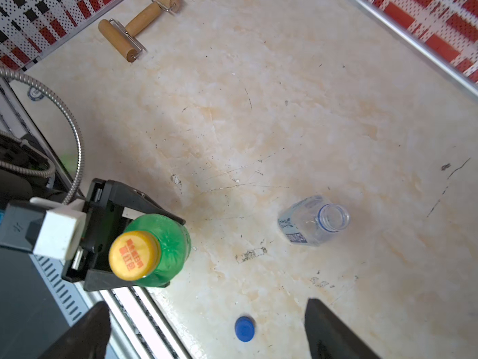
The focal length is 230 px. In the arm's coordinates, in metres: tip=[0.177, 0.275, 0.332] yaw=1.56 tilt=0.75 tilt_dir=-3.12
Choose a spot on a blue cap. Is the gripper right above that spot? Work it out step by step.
Blue cap: pixel (243, 323)
Spot straight below the gripper: (214, 273)
Offset right in the image ≈ 0.048 m
Offset up in the image ≈ -0.071 m
Image right, in the arm's axes = (cos(yaw), sin(yaw)) = (cos(1.56), sin(1.56)) = (0.011, 1.000)
Image up, in the arm's axes = (-sin(yaw), cos(yaw)) = (-1.000, 0.011)
Move = offset right × image right + offset up × image up = 0.048 × (0.011, 1.000) + (-0.071) × (-1.000, 0.011) = (0.072, 0.047) m
Goal = tip + move = (0.177, 0.275) + (0.072, 0.047) = (0.249, 0.322) m
Length of the move = √(0.072² + 0.047²) = 0.086 m
Lined up (within 0.02 m)? 0.086 ≥ 0.02, so no
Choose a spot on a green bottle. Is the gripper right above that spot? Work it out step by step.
Green bottle: pixel (148, 254)
Spot straight below the gripper: (214, 273)
Offset right in the image ≈ -0.046 m
Offset up in the image ≈ 0.025 m
Image right, in the arm's axes = (cos(yaw), sin(yaw)) = (cos(1.56), sin(1.56)) = (0.011, 1.000)
Image up, in the arm's axes = (-sin(yaw), cos(yaw)) = (-1.000, 0.011)
Move = offset right × image right + offset up × image up = -0.046 × (0.011, 1.000) + 0.025 × (-1.000, 0.011) = (-0.026, -0.046) m
Goal = tip + move = (0.177, 0.275) + (-0.026, -0.046) = (0.151, 0.229) m
Length of the move = √((-0.026)² + (-0.046)²) = 0.053 m
Lined up (within 0.02 m)? 0.053 ≥ 0.02, so no
